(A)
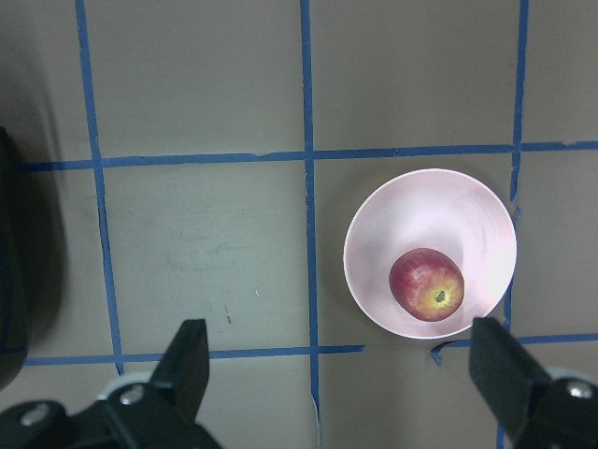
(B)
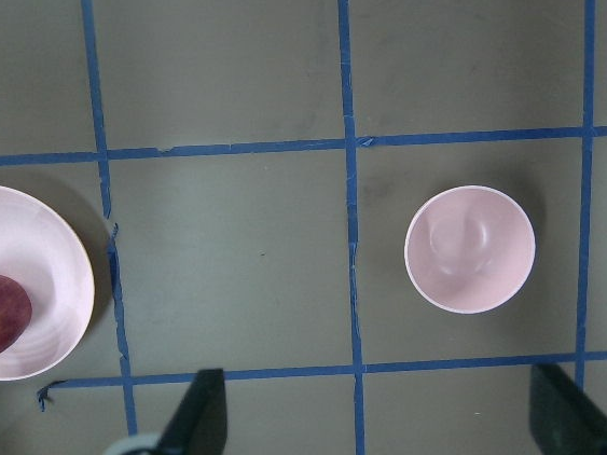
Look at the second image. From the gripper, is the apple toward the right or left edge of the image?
left
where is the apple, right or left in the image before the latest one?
right
